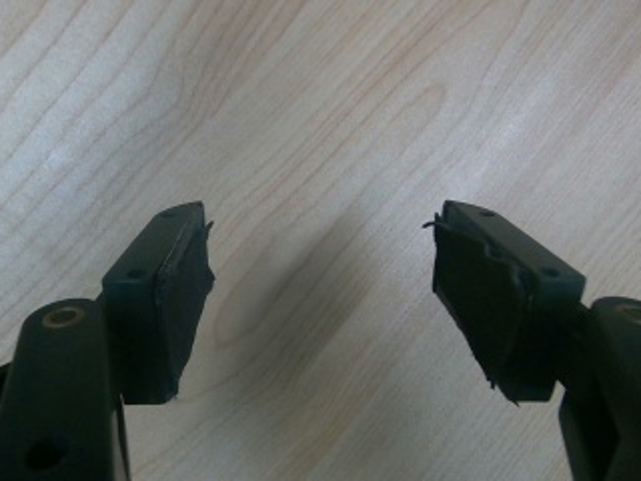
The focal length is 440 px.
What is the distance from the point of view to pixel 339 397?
5.26 inches

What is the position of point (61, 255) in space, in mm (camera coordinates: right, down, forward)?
(-76, 4, 123)

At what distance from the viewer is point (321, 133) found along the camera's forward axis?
0.133 meters

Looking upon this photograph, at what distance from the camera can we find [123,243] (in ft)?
0.411

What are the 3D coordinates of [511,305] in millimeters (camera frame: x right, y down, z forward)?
(34, 12, 79)

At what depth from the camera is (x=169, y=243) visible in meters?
0.084

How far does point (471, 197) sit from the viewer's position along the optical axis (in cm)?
14.0

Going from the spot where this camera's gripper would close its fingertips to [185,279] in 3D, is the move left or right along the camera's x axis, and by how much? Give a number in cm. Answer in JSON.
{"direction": "left", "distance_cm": 3.0}

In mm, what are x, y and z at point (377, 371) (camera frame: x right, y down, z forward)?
(17, 40, 135)

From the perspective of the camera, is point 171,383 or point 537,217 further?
point 537,217

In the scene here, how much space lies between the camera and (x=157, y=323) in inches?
2.87

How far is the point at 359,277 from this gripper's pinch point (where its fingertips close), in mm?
26

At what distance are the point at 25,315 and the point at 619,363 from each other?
0.463 feet

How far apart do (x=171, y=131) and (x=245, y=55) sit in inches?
1.27

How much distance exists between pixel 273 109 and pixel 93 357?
9.2cm

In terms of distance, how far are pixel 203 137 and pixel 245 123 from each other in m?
0.013

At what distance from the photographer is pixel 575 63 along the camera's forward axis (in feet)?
0.477

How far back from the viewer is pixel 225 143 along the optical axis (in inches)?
5.09

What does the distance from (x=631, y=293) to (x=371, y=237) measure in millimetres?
89

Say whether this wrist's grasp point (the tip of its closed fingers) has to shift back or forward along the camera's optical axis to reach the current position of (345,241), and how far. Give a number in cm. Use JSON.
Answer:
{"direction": "forward", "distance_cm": 2.2}

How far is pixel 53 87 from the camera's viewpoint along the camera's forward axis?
122 mm

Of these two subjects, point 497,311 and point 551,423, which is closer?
point 497,311

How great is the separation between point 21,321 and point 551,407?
0.544 feet

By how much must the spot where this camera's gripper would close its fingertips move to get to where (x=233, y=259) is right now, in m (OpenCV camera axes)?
(-0.029, 0.004, 0.017)

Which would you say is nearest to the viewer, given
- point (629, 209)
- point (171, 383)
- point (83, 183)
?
point (171, 383)

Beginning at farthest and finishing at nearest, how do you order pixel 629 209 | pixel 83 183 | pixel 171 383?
pixel 629 209
pixel 83 183
pixel 171 383

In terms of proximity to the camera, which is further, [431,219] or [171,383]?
[431,219]
